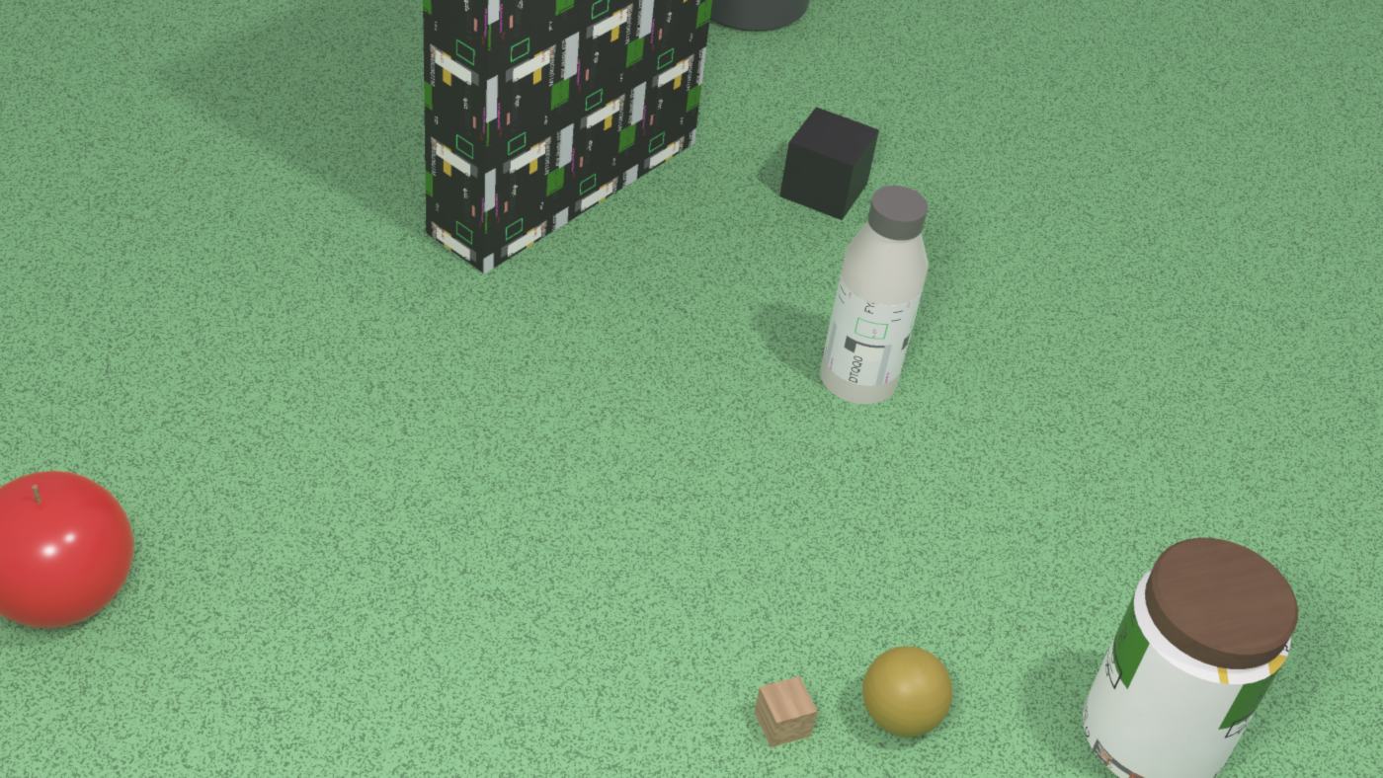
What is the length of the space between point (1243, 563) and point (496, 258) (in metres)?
0.47

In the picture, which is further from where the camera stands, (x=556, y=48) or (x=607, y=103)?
(x=607, y=103)

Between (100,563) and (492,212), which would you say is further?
(492,212)

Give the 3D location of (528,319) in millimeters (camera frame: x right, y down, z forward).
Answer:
(-95, -41, 1009)

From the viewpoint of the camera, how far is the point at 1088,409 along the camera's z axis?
1.00 meters

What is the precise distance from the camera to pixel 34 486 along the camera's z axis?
0.79 m

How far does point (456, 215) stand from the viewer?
102.0 centimetres

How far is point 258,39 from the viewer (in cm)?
117.6

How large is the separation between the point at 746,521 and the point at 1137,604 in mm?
223

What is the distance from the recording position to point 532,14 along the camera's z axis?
932mm

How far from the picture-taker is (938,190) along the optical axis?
1.13m

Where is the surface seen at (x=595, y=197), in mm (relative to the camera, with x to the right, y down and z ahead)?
(-60, -120, 1082)

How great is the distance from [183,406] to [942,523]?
415mm

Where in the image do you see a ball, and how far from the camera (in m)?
(907, 691), 0.802 m

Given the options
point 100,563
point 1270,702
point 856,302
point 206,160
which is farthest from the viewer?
point 206,160

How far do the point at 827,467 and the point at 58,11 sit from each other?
0.63 meters

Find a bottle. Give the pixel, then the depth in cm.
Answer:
[877, 299], 93.0 cm

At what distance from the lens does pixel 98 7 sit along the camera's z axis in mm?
1185

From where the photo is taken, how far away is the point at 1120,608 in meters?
0.90
